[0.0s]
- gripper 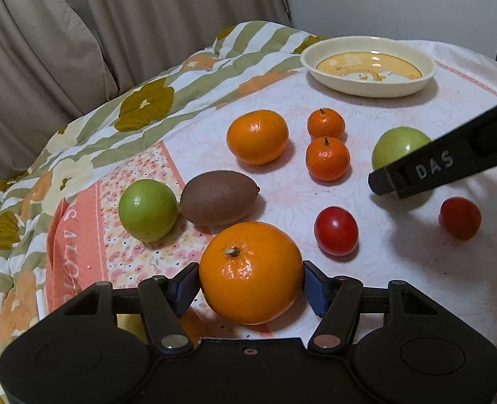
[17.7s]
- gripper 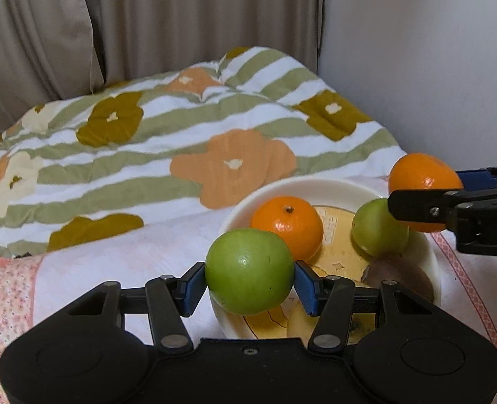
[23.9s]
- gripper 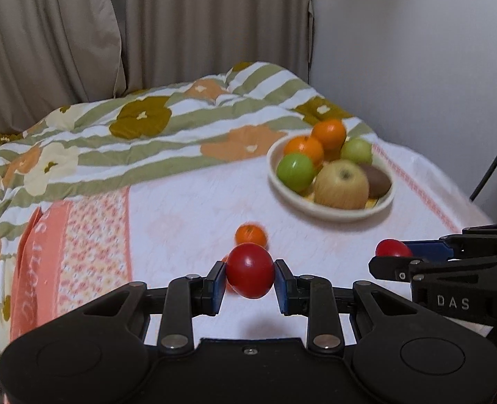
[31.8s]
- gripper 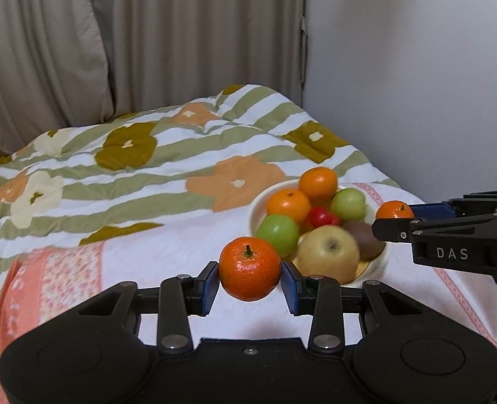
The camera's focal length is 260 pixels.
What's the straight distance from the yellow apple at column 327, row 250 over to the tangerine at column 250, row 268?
distance from the yellow apple at column 327, row 250 to the tangerine at column 250, row 268 is roughly 0.157 m
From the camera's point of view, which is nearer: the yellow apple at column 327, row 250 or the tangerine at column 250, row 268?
Checking the yellow apple at column 327, row 250 against the tangerine at column 250, row 268, the one with less depth is the tangerine.
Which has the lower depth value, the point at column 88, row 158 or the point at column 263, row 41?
Between the point at column 88, row 158 and the point at column 263, row 41, the one more in the foreground is the point at column 88, row 158.
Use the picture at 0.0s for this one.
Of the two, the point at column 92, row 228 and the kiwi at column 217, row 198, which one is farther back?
Of the point at column 92, row 228 and the kiwi at column 217, row 198, the more remote from the camera is the point at column 92, row 228.
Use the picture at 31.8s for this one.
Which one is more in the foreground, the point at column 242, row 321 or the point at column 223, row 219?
The nearer to the camera, of the point at column 242, row 321 and the point at column 223, row 219, is the point at column 242, row 321.
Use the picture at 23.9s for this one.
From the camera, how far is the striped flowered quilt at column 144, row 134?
The striped flowered quilt at column 144, row 134 sits 0.856 m from the camera.
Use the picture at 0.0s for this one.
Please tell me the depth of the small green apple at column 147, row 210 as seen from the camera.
The distance between the lens and the small green apple at column 147, row 210 is 0.197 m.
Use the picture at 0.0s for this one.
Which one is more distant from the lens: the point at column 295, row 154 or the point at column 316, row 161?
From the camera's viewpoint, the farther of the point at column 295, row 154 and the point at column 316, row 161 is the point at column 295, row 154.
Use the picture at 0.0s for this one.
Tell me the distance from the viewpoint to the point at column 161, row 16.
In camera coordinates, the point at column 161, row 16 has a depth of 0.996 m.
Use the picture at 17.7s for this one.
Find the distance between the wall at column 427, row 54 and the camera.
The distance between the camera and the wall at column 427, row 54 comes out to 0.576 m.
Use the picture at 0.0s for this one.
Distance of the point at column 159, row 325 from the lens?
The point at column 159, row 325 appears at a camera distance of 0.068 m.
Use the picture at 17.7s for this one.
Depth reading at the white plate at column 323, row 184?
In camera coordinates, the white plate at column 323, row 184 has a depth of 0.258 m.
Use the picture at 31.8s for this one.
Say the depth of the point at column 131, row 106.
The point at column 131, row 106 has a depth from the camera of 1.158 m.
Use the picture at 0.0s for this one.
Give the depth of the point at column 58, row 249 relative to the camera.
The camera is separated from the point at column 58, row 249 by 0.230 m.
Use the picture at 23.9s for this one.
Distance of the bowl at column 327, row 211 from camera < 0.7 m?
yep
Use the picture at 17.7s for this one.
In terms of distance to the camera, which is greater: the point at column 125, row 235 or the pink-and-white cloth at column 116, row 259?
Of the two, the point at column 125, row 235 and the pink-and-white cloth at column 116, row 259, the farther is the point at column 125, row 235.
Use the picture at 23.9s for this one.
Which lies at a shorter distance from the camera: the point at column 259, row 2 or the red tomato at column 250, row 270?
Between the red tomato at column 250, row 270 and the point at column 259, row 2, the nearer to the camera turns out to be the red tomato at column 250, row 270.
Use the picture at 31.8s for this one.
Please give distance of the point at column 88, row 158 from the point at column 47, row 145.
The actual distance between the point at column 88, row 158 and the point at column 47, row 145 is close to 0.394 m.
